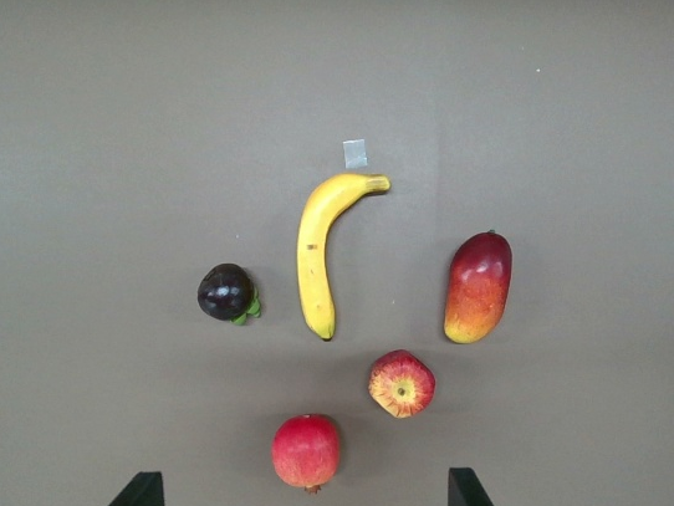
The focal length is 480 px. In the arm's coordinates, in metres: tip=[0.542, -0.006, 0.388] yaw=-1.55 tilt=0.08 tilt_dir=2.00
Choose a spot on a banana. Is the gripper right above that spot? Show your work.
Banana: pixel (342, 190)
Going straight down, the gripper lands at: (355, 311)
Gap right in the image ≈ -0.011 m
Gap up in the image ≈ 0.134 m
Image right, in the arm's axes = (cos(yaw), sin(yaw)) = (cos(-1.55), sin(-1.55)) = (0.021, -1.000)
Image up, in the arm's axes = (-sin(yaw), cos(yaw)) = (1.000, 0.021)
Move = gap right · image right + gap up · image up = -0.011 · (0.021, -1.000) + 0.134 · (1.000, 0.021) = (0.134, 0.014) m
New position = tip + move = (0.542, -0.006) + (0.134, 0.014) = (0.676, 0.008) m
Length of the move = √(0.134² + 0.014²) = 0.135 m
Lined up (within 0.02 m)? 0.135 ≥ 0.02, so no
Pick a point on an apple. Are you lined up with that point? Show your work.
Apple: pixel (401, 379)
Going straight down, the gripper lands at: (355, 311)
Gap right in the image ≈ 0.049 m
Gap up in the image ≈ -0.063 m
Image right, in the arm's axes = (cos(yaw), sin(yaw)) = (cos(-1.55), sin(-1.55)) = (0.021, -1.000)
Image up, in the arm's axes = (-sin(yaw), cos(yaw)) = (1.000, 0.021)
Move = gap right · image right + gap up · image up = 0.049 · (0.021, -1.000) + (-0.063) · (1.000, 0.021) = (-0.062, -0.050) m
New position = tip + move = (0.542, -0.006) + (-0.062, -0.050) = (0.480, -0.056) m
Length of the move = √((-0.062)² + (-0.050)²) = 0.080 m
Lined up (within 0.02 m)? 0.080 ≥ 0.02, so no
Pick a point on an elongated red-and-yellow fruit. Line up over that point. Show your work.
Elongated red-and-yellow fruit: pixel (480, 271)
Going straight down, the gripper lands at: (355, 311)
Gap right in the image ≈ 0.129 m
Gap up in the image ≈ 0.048 m
Image right, in the arm's axes = (cos(yaw), sin(yaw)) = (cos(-1.55), sin(-1.55)) = (0.021, -1.000)
Image up, in the arm's axes = (-sin(yaw), cos(yaw)) = (1.000, 0.021)
Move = gap right · image right + gap up · image up = 0.129 · (0.021, -1.000) + 0.048 · (1.000, 0.021) = (0.051, -0.128) m
New position = tip + move = (0.542, -0.006) + (0.051, -0.128) = (0.593, -0.134) m
Length of the move = √(0.051² + (-0.128)²) = 0.138 m
Lined up before the move (within 0.02 m)? 0.138 ≥ 0.02, so no
